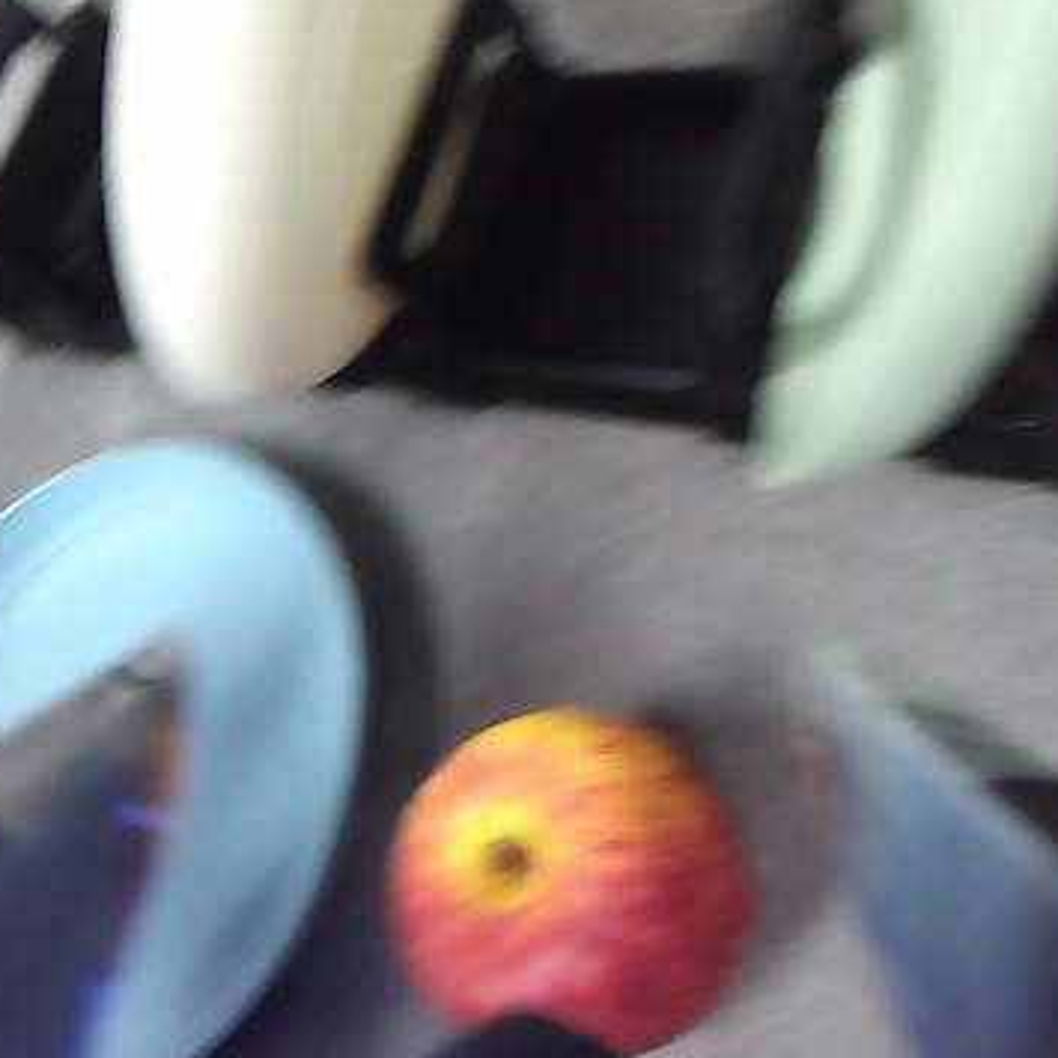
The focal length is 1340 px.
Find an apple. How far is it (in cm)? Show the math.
Position in the image: (570, 868)
Edge pixels: (394, 843), (752, 908)
Span in pixels = √((752 - 394)² + (908 - 843)²) = 364 px
Actual span ≈ 7.8 cm
Distance from the camera = focal length · actual span / span in pixels = 1340 · 7.8 / 364 = 28.7 cm
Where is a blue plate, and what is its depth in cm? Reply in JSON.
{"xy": [153, 540], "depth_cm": 44.5}
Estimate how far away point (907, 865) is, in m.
0.108
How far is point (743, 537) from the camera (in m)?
0.352
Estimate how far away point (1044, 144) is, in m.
0.198
